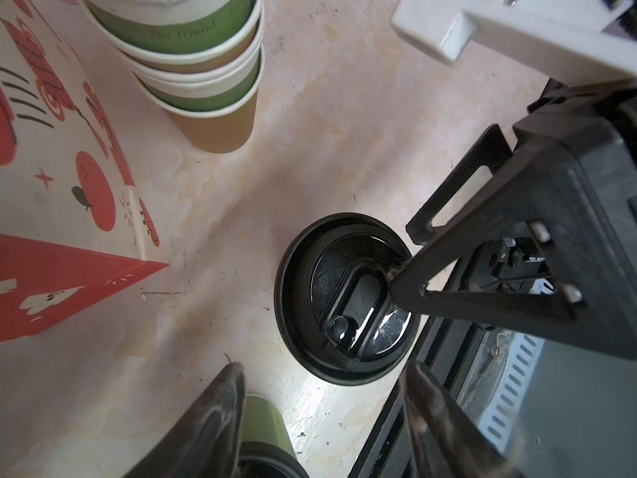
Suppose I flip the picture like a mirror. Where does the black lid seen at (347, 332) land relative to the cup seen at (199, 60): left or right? left
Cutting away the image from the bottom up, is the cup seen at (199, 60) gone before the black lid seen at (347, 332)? no
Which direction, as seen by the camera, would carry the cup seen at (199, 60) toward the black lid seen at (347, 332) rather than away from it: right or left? right
